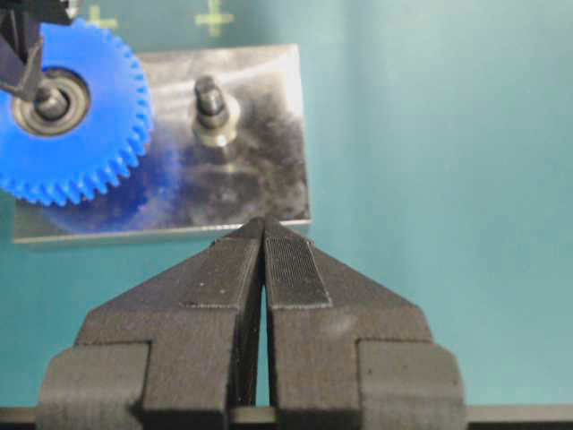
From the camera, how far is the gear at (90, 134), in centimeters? Around 24.7 centimeters.
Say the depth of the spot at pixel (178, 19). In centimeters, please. 34.6 centimeters, roughly.
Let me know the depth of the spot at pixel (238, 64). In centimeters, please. Looks like 31.1 centimeters.
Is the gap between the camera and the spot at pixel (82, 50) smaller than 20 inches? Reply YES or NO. YES
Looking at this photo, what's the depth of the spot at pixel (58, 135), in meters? It's 0.249 meters away.
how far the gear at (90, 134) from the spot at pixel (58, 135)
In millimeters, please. Just about 15 millimeters.
